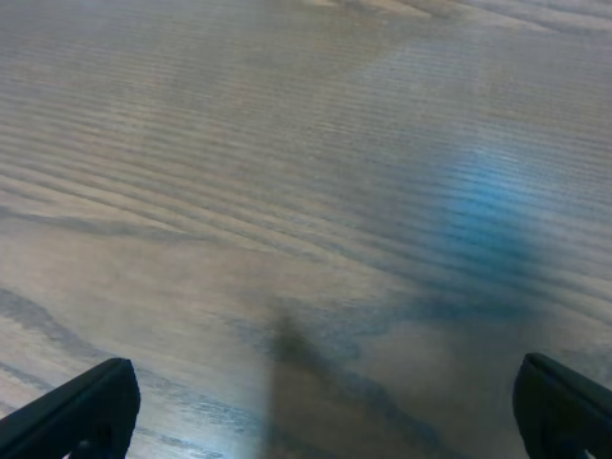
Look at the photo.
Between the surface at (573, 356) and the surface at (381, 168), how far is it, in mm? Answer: ~119 millimeters
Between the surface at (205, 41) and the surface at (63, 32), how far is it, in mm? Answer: ~103 millimeters
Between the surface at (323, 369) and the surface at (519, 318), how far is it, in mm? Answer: ~86 millimeters
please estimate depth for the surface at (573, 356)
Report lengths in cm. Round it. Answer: ~16 centimeters
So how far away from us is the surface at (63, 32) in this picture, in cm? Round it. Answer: ~28 centimeters
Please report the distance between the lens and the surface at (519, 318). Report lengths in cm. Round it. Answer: ~17 centimeters
